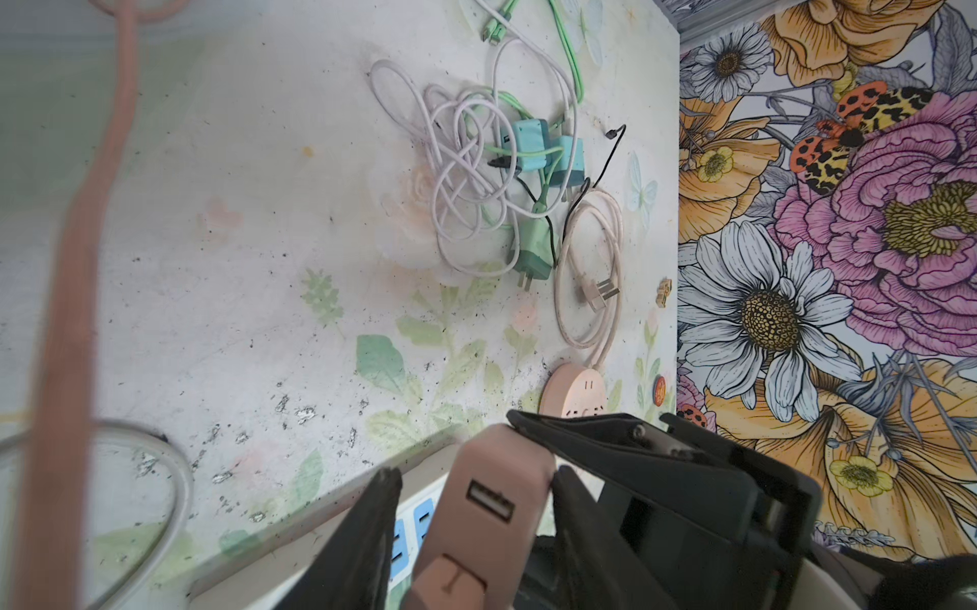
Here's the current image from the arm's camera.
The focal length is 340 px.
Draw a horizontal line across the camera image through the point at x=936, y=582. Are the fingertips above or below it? above
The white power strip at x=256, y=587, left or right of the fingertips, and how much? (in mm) left by 114 mm
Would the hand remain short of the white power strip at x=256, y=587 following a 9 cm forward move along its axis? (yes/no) no
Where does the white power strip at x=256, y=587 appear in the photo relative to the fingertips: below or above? below
